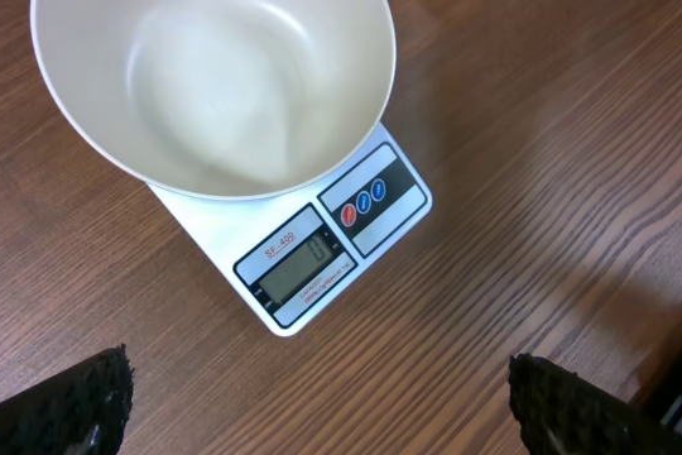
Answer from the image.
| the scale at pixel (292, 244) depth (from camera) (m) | 0.271 |
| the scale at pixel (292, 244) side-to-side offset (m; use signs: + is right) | -0.025 |
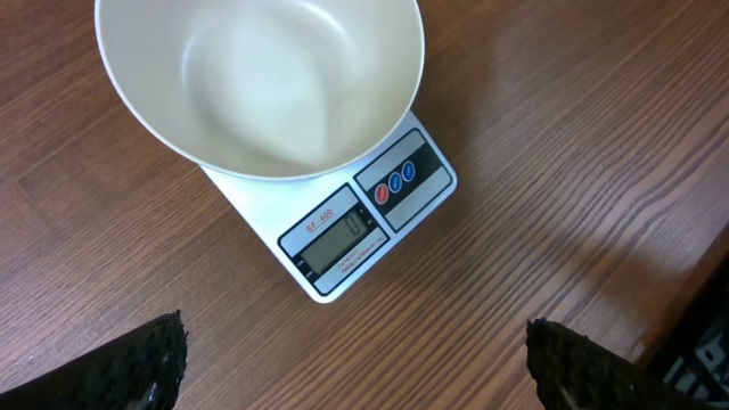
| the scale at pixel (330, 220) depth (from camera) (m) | 0.271 |
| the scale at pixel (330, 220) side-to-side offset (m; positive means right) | -0.025 |
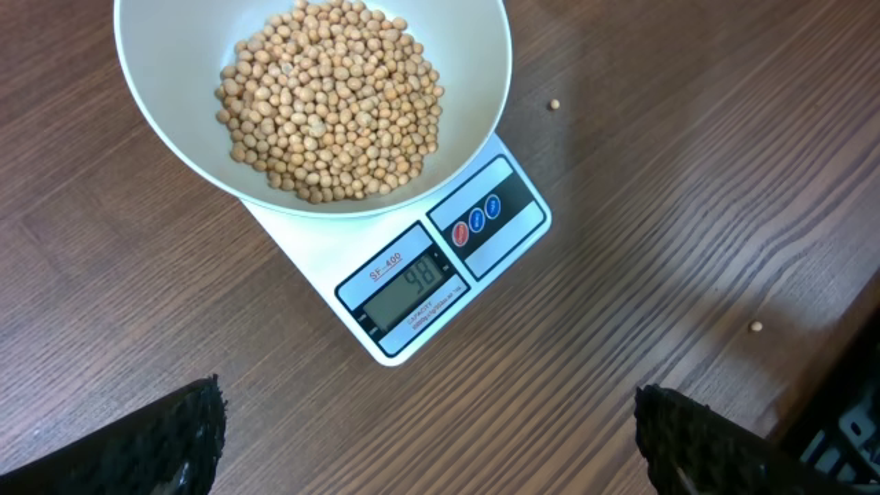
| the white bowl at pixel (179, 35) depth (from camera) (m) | 0.206 |
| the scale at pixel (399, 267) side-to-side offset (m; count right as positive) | -0.025 |
